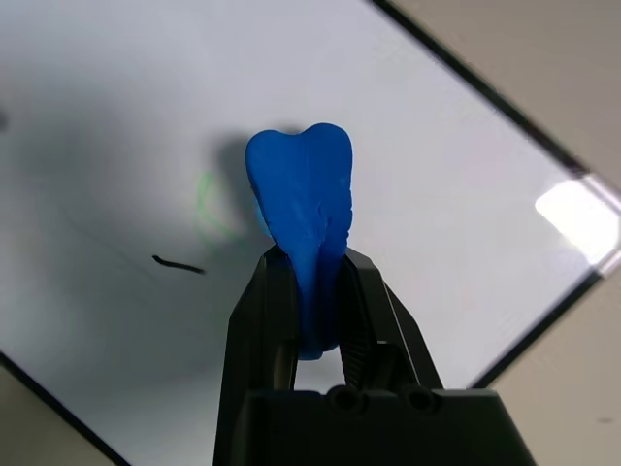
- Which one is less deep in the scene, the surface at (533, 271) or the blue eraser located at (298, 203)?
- the blue eraser located at (298, 203)
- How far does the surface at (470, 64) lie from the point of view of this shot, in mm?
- 161 mm
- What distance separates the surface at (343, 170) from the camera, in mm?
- 119 mm
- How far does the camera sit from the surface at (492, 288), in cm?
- 17.0 cm
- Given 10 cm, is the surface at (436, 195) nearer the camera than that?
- no
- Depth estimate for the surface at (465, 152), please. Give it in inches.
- 6.4 in
